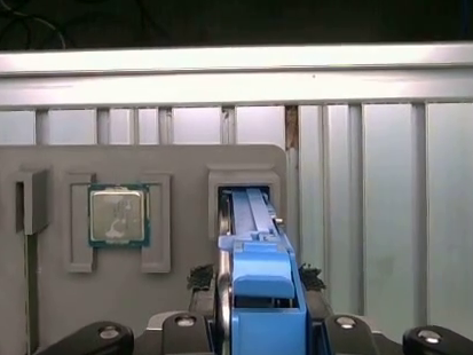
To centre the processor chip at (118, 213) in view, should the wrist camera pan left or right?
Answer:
Left
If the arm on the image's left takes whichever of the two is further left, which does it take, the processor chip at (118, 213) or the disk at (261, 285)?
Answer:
The processor chip
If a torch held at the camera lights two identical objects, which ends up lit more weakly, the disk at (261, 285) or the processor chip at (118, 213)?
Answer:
The processor chip
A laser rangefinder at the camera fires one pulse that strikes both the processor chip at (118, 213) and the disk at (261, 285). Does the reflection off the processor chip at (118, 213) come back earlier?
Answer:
No
